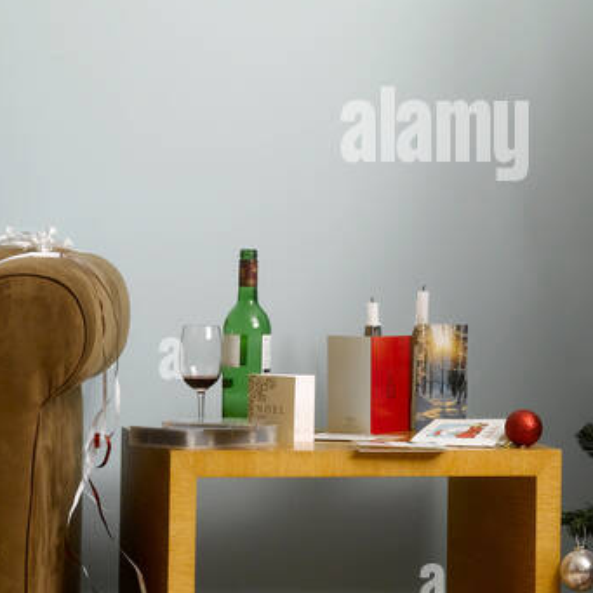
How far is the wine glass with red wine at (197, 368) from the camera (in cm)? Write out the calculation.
Edge pixels: (203, 324), (203, 423)
True size: about 16.9 cm
Apparent size = 423 - 324 = 99 px
Focal length: about 1920 px
Depth = focal length * true size / apparent size = 1920 * 16.9 / 99 = 327.8 cm
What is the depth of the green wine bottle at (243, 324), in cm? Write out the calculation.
Edge pixels: (247, 249), (244, 420)
True size: about 29.8 cm
Apparent size = sqrt((247 - 244)^2 + (420 - 249)^2) = 171 px
Depth = focal length * true size / apparent size = 1920 * 29.8 / 171 = 334.6 cm
